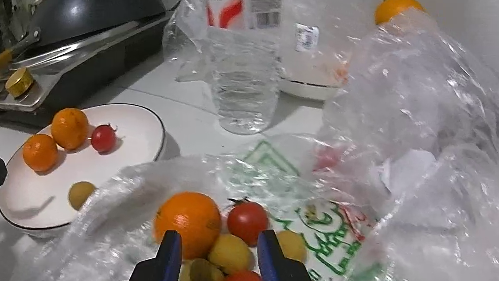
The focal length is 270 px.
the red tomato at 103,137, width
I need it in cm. 2.9 cm
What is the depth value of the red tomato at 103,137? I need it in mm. 247 mm
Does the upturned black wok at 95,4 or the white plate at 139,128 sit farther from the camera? The upturned black wok
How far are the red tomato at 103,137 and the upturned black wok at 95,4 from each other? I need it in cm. 28.8 cm
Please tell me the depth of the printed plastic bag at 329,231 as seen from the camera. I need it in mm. 181 mm
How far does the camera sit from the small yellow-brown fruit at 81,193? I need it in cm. 18.5 cm
